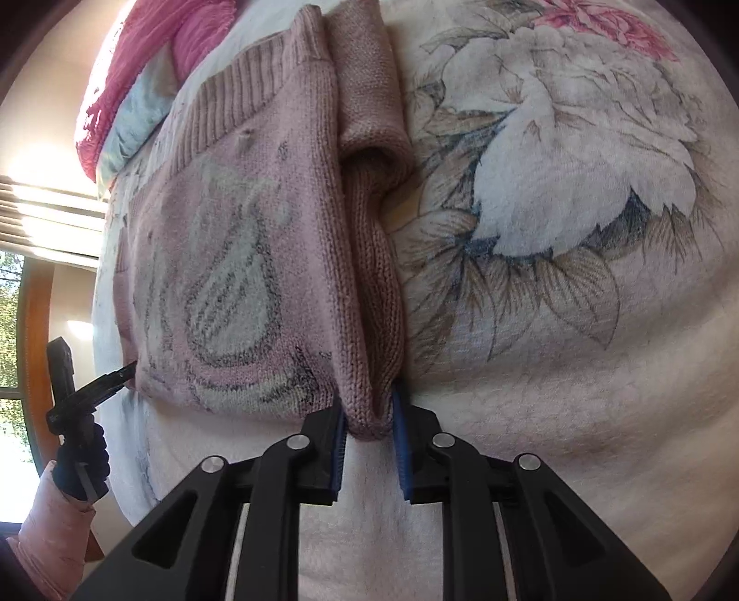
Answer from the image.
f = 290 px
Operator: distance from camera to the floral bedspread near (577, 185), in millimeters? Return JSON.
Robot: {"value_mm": 72}
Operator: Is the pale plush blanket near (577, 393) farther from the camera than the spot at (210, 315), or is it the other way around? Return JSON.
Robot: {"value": "spot at (210, 315)"}
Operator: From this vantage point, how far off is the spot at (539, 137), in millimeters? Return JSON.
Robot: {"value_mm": 78}
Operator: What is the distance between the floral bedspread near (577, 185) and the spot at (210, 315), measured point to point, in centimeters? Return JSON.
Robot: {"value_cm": 18.7}
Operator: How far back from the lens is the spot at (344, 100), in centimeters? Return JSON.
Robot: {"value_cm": 10.5}
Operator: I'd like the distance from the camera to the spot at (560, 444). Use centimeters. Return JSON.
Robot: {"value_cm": 7.4}
